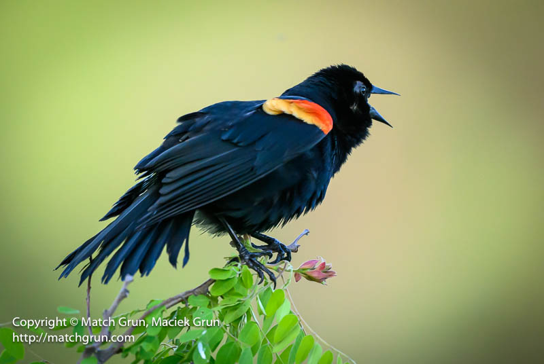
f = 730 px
How far away does the thin branch @ (89, 299) sit from the point where this was shot?
[A] 325 millimeters
[B] 232 millimeters
[C] 456 millimeters
[D] 640 millimeters
Answer:
[A]
How far are the thin branch @ (89, 299) and the black bird @ (236, 173) from each other?
[A] 114 millimeters
[B] 53 millimeters
Answer:
[A]
